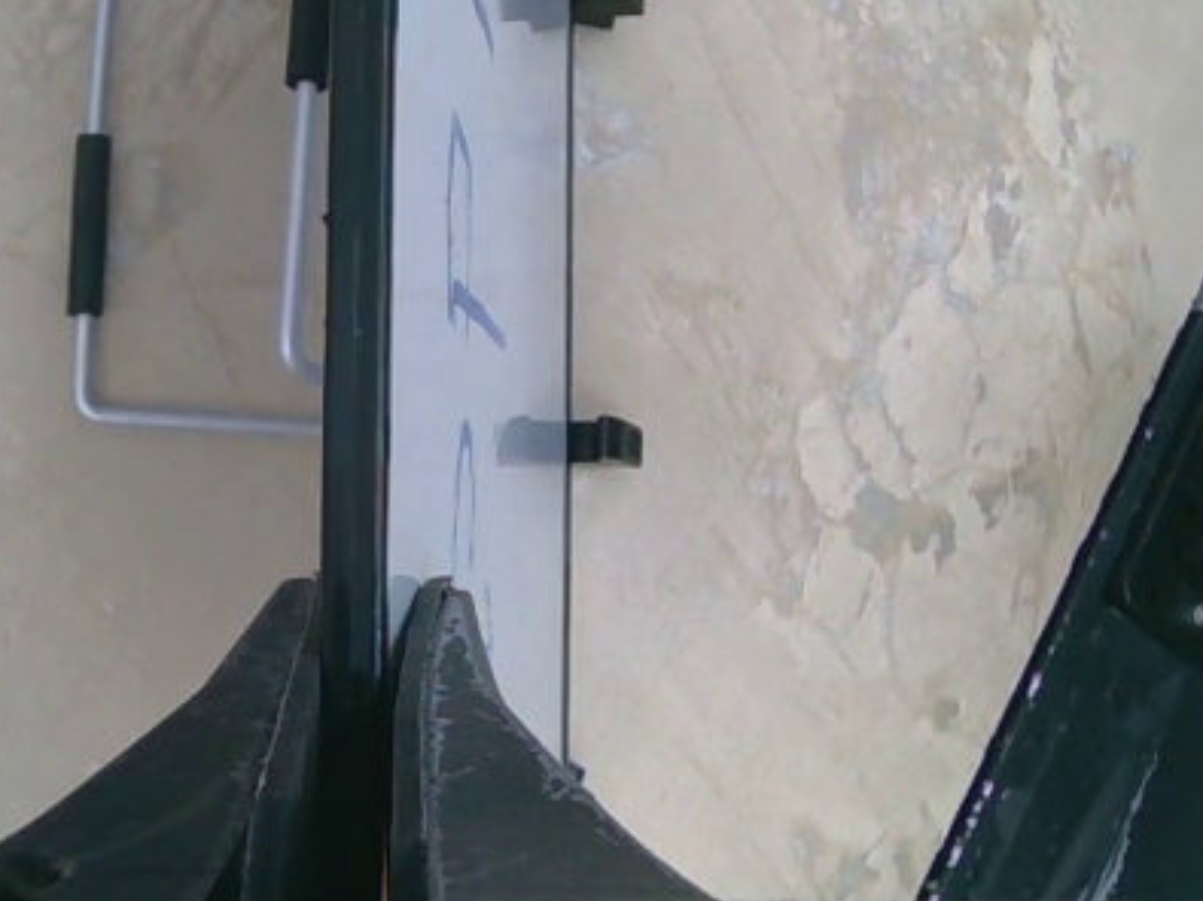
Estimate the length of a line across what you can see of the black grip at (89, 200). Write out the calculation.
Physical size ≈ 5.3 cm
Endpoints: (82, 315), (94, 136)
Size in the image = sqrt((94 - 82)^2 + (315 - 136)^2) = 179 px
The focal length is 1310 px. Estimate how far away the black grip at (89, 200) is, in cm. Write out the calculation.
Distance from the camera = focal length * physical size / size in the image = 1310 * 5.3 / 179 = 38.8 cm
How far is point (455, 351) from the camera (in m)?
0.151
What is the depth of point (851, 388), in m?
0.472
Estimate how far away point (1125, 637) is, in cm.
49.9
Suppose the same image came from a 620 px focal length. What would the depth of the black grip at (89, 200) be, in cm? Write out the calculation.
Distance from the camera = focal length * physical size / size in the image = 620 * 5.3 / 179 = 18.4 cm
